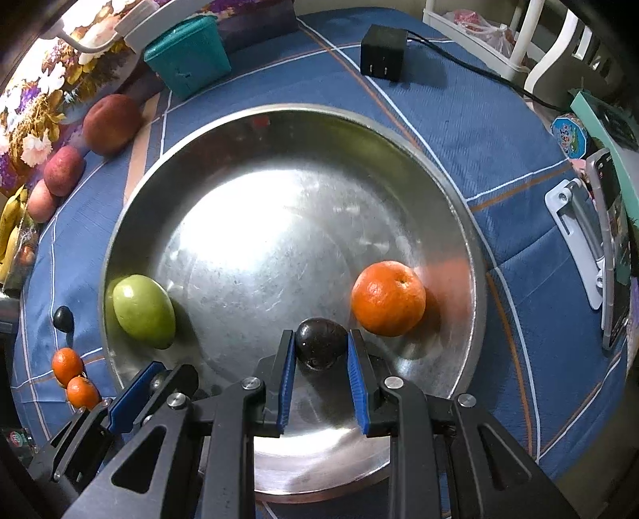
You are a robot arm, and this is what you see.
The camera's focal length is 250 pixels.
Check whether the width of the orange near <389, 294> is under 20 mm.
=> No.
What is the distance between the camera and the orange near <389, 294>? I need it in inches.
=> Around 3.9 in.
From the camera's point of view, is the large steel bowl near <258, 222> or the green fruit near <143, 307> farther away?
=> The large steel bowl.
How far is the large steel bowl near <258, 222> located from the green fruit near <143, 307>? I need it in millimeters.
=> Around 87 mm.
